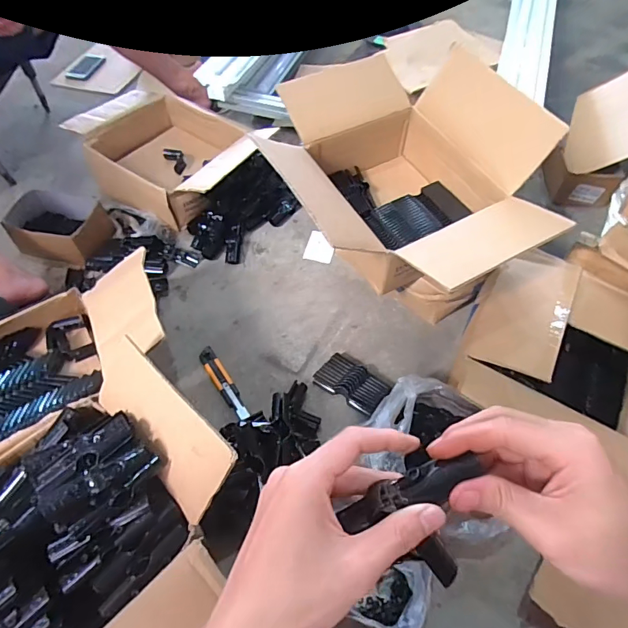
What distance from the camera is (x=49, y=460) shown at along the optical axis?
61.2cm

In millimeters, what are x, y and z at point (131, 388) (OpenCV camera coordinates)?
(-273, 111, 660)

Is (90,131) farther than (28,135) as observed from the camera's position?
No

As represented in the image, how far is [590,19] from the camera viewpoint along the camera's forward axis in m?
1.737

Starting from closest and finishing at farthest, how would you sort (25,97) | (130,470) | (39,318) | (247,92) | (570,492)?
(570,492), (130,470), (39,318), (247,92), (25,97)

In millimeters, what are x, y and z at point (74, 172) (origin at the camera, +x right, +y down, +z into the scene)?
(-694, -410, 1276)

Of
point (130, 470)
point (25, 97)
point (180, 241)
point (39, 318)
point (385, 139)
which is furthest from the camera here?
point (25, 97)

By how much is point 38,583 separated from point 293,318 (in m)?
0.609

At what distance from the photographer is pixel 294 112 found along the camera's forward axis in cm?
87.4

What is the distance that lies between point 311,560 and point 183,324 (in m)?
0.771

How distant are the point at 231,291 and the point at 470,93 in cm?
63.3

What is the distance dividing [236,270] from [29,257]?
0.492 m

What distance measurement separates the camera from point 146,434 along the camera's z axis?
0.632 metres

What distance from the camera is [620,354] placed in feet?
2.594

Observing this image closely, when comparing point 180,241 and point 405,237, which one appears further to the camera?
point 180,241

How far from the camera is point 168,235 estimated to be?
1.078 m

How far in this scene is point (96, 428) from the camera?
64.5 cm

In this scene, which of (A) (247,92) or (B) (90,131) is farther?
(A) (247,92)

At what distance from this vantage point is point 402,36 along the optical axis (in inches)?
55.03

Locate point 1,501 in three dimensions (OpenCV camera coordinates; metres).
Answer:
(-0.430, 0.259, 0.607)

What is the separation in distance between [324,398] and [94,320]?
447 mm

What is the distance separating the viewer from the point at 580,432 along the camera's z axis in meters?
0.257

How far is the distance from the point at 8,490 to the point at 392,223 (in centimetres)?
78.3
